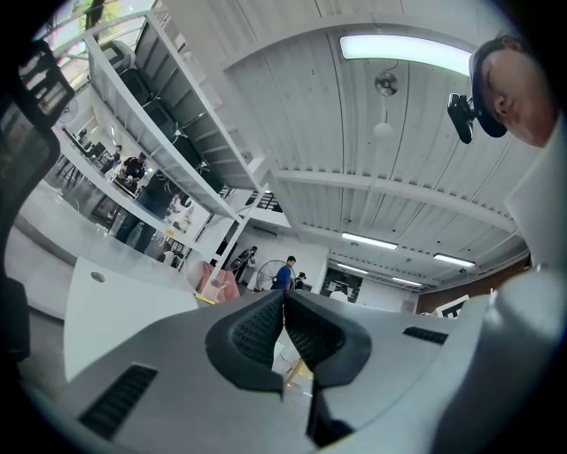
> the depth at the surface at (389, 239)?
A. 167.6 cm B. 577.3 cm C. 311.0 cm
C
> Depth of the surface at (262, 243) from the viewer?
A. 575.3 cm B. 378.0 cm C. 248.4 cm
A
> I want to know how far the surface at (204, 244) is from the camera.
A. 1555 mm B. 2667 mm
A
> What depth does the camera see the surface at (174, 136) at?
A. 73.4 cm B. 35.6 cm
A
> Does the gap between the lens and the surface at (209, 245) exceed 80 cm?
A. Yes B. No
A
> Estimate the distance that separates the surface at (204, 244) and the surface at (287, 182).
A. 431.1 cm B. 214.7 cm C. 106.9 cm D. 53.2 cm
B
